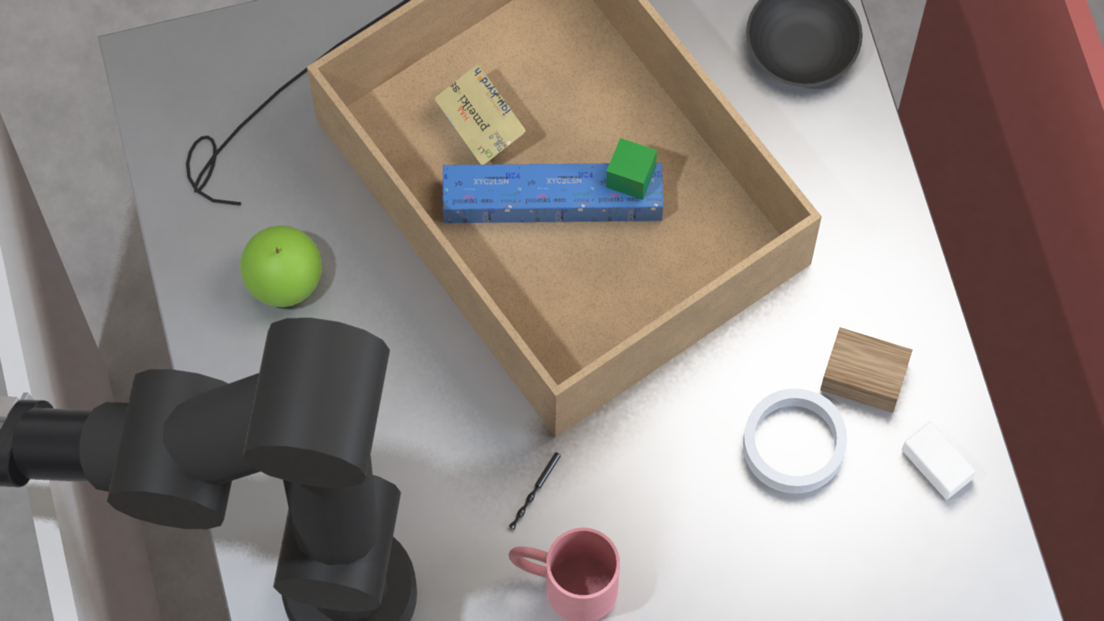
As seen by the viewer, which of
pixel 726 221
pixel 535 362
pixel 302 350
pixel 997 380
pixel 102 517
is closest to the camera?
pixel 302 350

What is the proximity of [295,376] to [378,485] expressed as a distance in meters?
0.380

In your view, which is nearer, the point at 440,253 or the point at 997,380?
the point at 440,253

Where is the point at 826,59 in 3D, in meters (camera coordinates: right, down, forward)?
(0.269, -0.245, 2.956)

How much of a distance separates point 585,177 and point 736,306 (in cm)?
19.0

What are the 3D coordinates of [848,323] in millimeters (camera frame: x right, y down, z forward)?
(281, 12, 2863)

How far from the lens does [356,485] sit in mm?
2369

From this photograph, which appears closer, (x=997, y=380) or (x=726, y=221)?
(x=726, y=221)

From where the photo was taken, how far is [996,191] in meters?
3.311

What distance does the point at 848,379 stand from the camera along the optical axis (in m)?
2.802

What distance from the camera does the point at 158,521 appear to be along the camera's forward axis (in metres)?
2.399

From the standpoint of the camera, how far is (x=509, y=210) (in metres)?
2.868

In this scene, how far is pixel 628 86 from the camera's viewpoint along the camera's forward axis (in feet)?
9.668

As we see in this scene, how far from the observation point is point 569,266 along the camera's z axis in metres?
2.881

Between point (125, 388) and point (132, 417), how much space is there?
4.854ft

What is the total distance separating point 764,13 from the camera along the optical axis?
2959 millimetres

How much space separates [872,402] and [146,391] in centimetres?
77.1
